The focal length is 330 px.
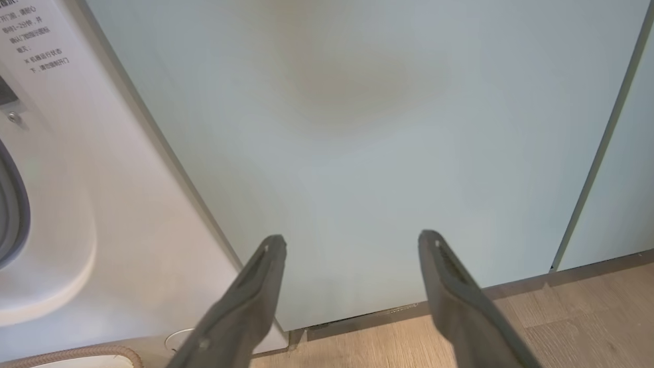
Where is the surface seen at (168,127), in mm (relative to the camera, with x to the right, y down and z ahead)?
(-124, -44, 266)

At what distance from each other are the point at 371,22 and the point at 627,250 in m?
0.538

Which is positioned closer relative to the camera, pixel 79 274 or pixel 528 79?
pixel 528 79

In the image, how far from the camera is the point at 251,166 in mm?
296

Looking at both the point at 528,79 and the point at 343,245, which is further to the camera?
the point at 343,245

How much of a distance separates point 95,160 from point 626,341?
72.1cm

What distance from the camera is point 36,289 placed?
39.6cm

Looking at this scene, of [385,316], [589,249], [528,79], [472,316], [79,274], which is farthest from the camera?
[385,316]

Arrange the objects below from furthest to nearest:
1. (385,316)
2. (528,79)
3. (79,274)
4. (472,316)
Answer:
(385,316), (79,274), (528,79), (472,316)

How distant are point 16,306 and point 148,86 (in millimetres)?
377

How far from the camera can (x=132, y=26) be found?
0.725 ft

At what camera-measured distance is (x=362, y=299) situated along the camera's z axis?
44.7 cm

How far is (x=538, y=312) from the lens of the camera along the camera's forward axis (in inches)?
19.72

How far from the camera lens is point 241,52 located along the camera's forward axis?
236 mm

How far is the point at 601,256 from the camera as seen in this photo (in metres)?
0.456

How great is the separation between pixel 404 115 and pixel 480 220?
0.597ft

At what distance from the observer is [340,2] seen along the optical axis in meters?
0.223

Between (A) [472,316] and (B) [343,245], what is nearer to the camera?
(A) [472,316]

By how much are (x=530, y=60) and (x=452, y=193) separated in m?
0.145

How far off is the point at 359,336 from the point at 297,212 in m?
0.314

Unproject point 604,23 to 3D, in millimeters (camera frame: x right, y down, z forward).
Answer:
(229, -134, 246)

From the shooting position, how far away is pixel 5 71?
247 mm

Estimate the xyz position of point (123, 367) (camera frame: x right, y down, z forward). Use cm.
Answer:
(-28.7, 25.9, 45.3)
